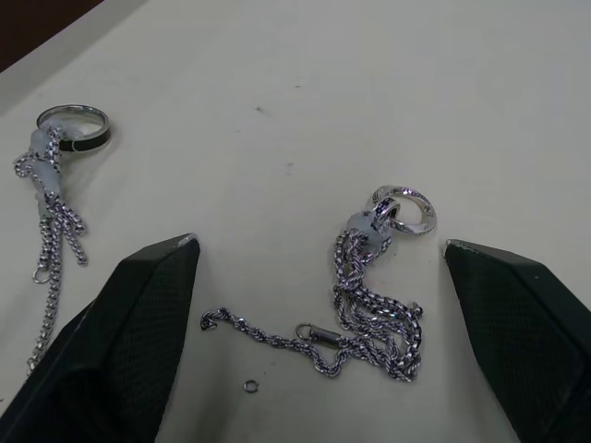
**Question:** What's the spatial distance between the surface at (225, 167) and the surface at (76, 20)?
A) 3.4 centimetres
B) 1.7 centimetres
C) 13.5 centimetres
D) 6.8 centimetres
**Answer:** C)

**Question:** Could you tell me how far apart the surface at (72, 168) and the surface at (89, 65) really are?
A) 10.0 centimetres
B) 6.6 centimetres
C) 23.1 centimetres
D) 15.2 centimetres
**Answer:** B)

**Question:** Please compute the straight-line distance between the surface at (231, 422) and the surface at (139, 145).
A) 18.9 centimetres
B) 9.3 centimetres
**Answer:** B)

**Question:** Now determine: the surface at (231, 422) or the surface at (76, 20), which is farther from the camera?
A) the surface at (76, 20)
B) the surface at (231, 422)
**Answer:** A)

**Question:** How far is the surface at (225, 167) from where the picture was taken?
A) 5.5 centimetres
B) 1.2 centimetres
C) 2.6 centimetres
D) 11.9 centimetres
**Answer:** D)

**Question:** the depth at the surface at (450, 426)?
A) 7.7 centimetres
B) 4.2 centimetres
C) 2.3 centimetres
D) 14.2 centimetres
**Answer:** A)

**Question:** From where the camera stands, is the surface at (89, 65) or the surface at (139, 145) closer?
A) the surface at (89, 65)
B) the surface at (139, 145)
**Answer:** B)

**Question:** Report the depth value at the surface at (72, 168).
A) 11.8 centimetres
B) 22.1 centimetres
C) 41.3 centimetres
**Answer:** A)

